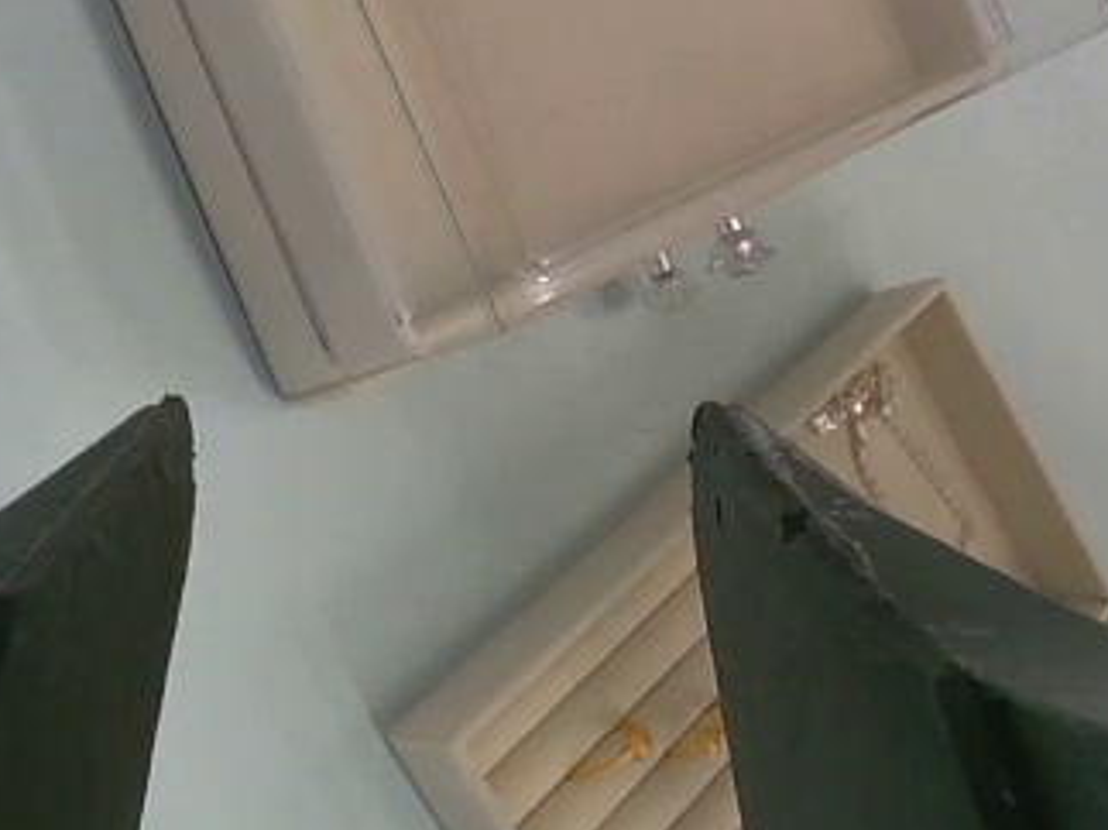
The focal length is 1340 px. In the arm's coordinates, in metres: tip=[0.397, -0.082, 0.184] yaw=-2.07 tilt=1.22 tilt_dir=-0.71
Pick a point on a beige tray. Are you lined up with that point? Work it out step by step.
Beige tray: at (564, 759)
Where the gripper would land, going straight down: (56, 547)
Gap right in the picture ≈ 0.127 m
Gap up in the picture ≈ -0.048 m
Picture right, in the arm's axes = (cos(yaw), sin(yaw)) = (cos(-2.07), sin(-2.07)) = (-0.479, -0.878)
Picture up, in the arm's axes = (-sin(yaw), cos(yaw)) = (0.878, -0.479)
Move = gap right * picture right + gap up * picture up = 0.127 * (-0.479, -0.878) + (-0.048) * (0.878, -0.479) = (-0.103, -0.089) m
Goal = tip + move = (0.397, -0.082) + (-0.103, -0.089) = (0.294, -0.171) m
Length of the move = sqrt((-0.103)^2 + (-0.089)^2) = 0.136 m
Lined up (within 0.02 m)? 0.136 >= 0.02, so no
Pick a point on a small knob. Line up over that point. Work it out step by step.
Small knob: at (739, 248)
Where the gripper would land, going straight down: (56, 547)
Gap right in the picture ≈ 0.156 m
Gap up in the picture ≈ 0.077 m
Picture right, in the arm's axes = (cos(yaw), sin(yaw)) = (cos(-2.07), sin(-2.07)) = (-0.479, -0.878)
Picture up, in the arm's axes = (-sin(yaw), cos(yaw)) = (0.878, -0.479)
Move = gap right * picture right + gap up * picture up = 0.156 * (-0.479, -0.878) + 0.077 * (0.878, -0.479) = (-0.007, -0.174) m
Goal = tip + move = (0.397, -0.082) + (-0.007, -0.174) = (0.390, -0.256) m
Length of the move = sqrt((-0.007)^2 + (-0.174)^2) = 0.174 m
Lined up before moving (within 0.02 m)? 0.174 >= 0.02, so no
